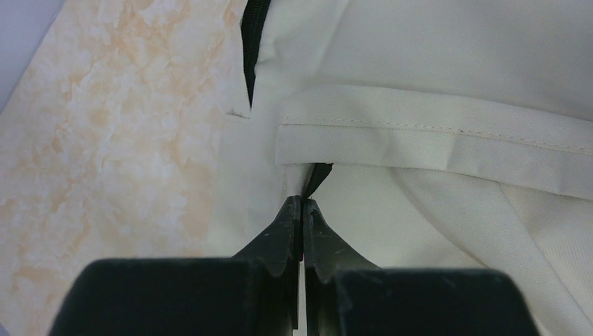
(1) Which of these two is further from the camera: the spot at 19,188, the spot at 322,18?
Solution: spot at 19,188
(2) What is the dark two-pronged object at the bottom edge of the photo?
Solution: It appears to be the robot's or hand-held gripper, with its two fingers close together.
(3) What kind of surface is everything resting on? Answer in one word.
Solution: Tabletop
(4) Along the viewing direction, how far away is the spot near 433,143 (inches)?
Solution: 5.9
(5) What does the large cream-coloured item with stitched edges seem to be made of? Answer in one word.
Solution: Fabric
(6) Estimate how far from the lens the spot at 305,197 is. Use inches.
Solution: 6.7
